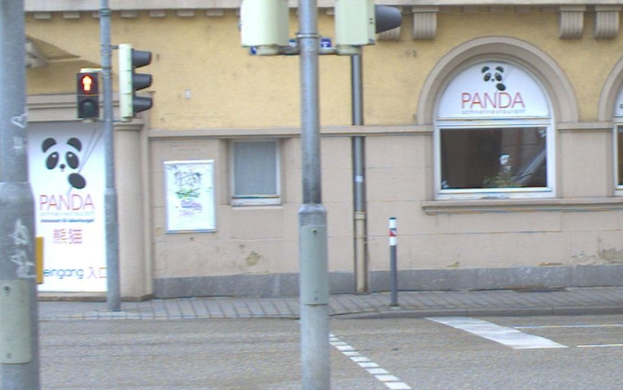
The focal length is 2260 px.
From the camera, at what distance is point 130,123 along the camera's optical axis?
26775mm

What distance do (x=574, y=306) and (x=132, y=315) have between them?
512 cm

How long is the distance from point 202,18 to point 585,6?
4.82 metres

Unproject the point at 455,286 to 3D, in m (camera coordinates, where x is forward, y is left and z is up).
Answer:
(28.57, -1.82, -1.15)

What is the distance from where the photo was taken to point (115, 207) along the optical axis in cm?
2893

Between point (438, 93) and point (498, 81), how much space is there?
91 centimetres

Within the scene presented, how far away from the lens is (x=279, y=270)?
2838cm

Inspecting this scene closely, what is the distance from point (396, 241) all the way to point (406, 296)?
1112 millimetres

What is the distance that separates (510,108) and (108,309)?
5.89 metres

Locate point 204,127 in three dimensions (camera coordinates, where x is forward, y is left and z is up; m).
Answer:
(28.26, 1.33, 0.83)

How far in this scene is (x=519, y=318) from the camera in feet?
81.3

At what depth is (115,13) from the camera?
92.2 ft

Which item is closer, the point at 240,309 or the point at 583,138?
the point at 240,309

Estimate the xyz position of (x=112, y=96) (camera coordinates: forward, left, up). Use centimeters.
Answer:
(2672, 234, 115)

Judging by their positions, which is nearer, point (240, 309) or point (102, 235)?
point (240, 309)

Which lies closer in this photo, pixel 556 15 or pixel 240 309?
pixel 240 309

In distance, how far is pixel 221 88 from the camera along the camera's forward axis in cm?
2830

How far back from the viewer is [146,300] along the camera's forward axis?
91.3 feet

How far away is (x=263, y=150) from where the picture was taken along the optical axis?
28728 mm

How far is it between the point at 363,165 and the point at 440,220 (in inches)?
47.1

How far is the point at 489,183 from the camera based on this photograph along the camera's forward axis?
35567 mm
